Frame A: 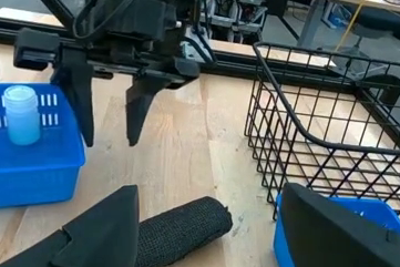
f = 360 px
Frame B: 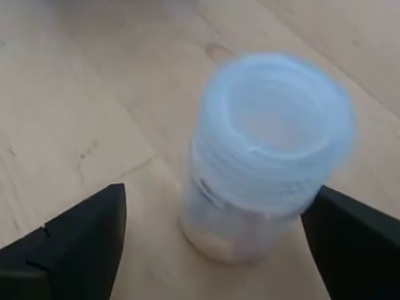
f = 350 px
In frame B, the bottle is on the right.
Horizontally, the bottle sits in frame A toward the left.
